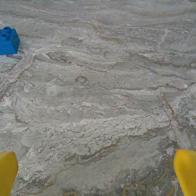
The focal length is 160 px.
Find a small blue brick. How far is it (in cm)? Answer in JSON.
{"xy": [3, 41], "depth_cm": 20.5}
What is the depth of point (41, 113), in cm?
16.6
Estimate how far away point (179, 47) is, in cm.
23.0
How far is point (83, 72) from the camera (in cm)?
20.0
